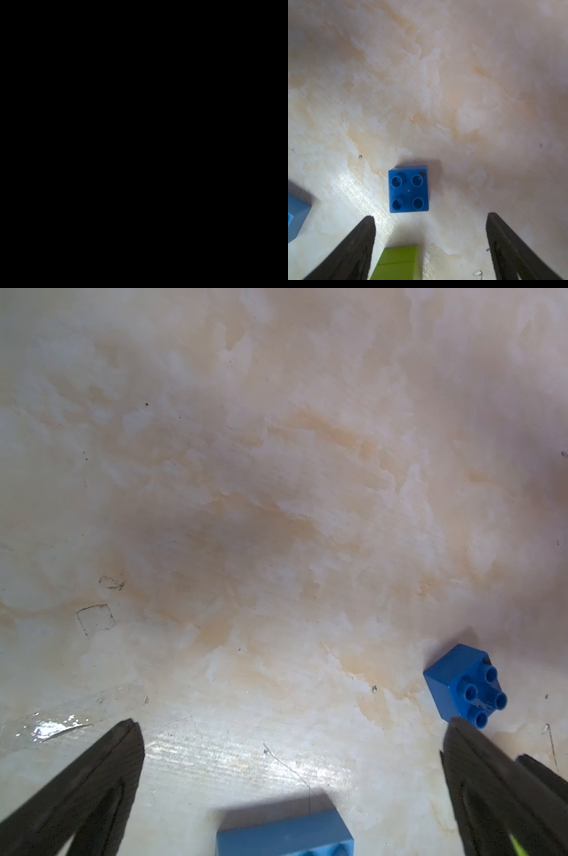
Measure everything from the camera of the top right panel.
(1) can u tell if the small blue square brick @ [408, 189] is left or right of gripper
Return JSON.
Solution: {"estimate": "left"}
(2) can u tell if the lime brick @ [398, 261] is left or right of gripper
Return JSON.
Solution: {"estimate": "left"}
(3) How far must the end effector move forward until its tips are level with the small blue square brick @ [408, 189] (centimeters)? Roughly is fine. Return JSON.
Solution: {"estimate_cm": 3}
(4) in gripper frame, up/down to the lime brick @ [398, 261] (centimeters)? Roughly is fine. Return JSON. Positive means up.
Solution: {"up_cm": -5}
